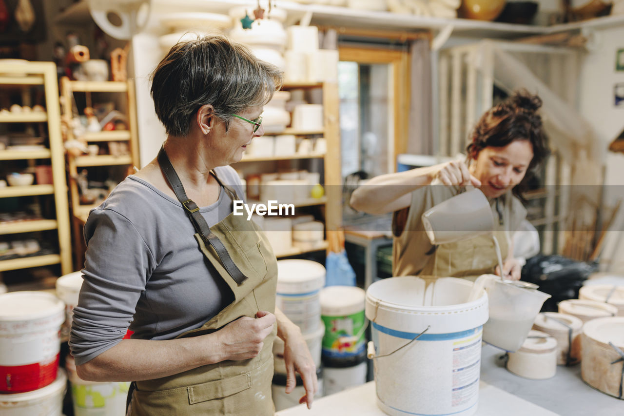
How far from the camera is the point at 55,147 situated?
2.57m

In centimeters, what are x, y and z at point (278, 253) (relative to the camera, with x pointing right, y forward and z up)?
(-21, 312, -29)

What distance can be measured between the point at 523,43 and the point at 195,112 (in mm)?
4147

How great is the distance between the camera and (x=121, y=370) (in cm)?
87

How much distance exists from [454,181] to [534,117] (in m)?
0.41

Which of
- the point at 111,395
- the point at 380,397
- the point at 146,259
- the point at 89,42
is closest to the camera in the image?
the point at 146,259

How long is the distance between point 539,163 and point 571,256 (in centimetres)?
297

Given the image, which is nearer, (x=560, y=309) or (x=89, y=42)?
(x=560, y=309)

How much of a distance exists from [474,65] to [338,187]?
1497 millimetres

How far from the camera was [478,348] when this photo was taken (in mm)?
1114

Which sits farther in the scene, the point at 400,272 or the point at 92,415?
the point at 92,415

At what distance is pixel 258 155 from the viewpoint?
9.95 ft

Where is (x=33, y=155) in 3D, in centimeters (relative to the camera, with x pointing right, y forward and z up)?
(-142, 253, 27)

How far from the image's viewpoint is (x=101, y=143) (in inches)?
117

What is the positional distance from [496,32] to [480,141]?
3476 mm

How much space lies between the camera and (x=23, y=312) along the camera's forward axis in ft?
5.77

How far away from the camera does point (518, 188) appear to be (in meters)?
1.50

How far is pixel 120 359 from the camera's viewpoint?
2.82 feet

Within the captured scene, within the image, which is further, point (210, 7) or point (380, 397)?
point (210, 7)

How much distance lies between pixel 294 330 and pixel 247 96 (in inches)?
22.1

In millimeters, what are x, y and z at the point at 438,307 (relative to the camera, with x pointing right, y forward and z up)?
(267, 1044, -211)

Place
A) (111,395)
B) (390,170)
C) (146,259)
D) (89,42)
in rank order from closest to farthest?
1. (146,259)
2. (111,395)
3. (89,42)
4. (390,170)

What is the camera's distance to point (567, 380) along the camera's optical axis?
1.37 meters
